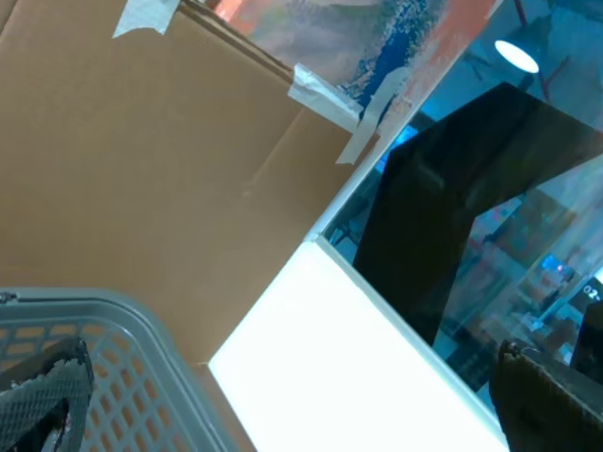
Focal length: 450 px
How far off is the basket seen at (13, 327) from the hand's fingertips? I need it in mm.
450

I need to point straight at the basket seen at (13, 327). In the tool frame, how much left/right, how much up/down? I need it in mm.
275 left / 231 down

